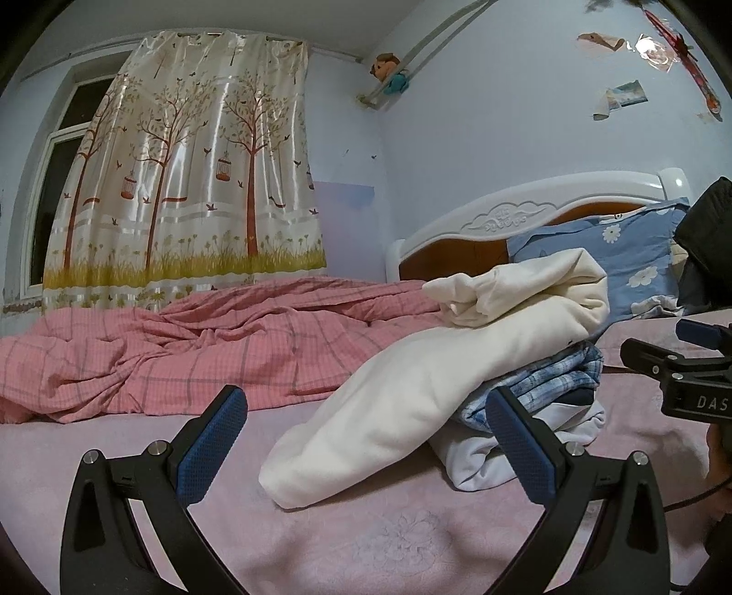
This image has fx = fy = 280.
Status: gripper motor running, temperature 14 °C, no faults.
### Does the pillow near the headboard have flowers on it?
Yes, the pillow has flowers on it.

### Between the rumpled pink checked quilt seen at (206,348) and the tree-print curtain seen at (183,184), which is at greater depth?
That's the tree-print curtain.

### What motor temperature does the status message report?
The status message reports a motor temperature of 14 °C.

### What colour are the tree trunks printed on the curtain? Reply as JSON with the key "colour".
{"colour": "red"}

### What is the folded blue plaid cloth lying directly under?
The cream cloth

